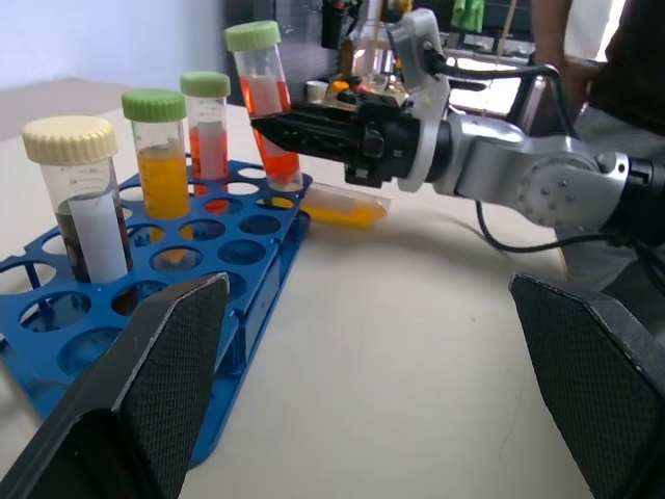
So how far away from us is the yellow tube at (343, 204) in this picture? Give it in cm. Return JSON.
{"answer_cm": 37.0}
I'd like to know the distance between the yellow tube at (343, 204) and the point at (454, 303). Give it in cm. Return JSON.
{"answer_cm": 13.6}
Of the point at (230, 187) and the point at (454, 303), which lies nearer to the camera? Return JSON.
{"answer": "point at (454, 303)"}
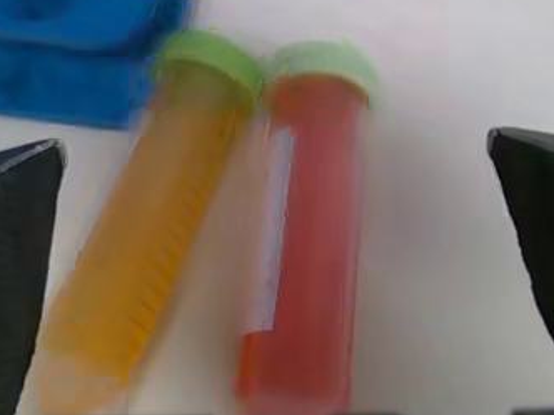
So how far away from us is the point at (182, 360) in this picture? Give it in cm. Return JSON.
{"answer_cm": 18.1}
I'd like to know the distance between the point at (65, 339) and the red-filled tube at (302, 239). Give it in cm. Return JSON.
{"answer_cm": 6.3}
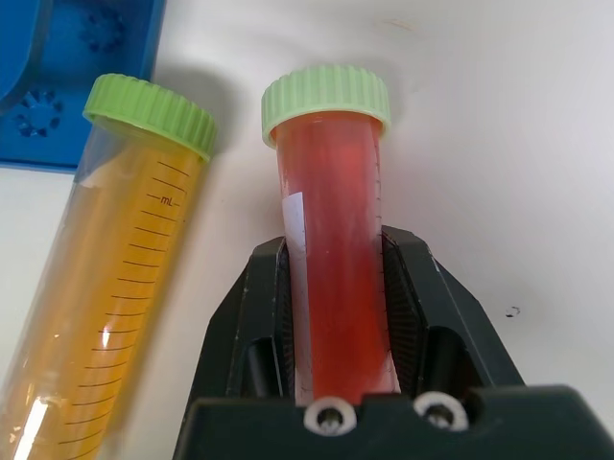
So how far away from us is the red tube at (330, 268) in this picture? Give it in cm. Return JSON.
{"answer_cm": 8.6}
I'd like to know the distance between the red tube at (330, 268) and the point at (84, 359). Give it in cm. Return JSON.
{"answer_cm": 7.3}
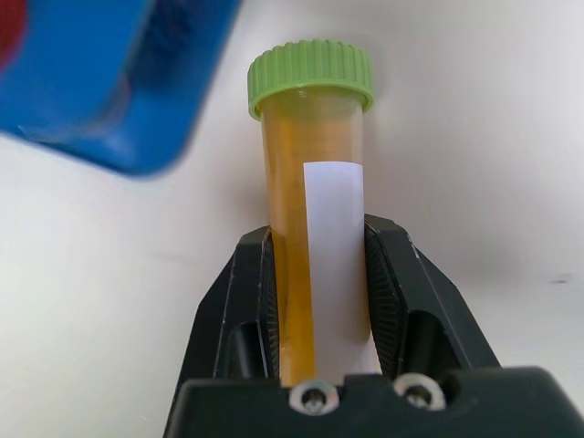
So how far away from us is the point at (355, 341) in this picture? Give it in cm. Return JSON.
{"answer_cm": 8.8}
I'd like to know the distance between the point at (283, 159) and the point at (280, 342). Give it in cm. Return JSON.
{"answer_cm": 4.6}
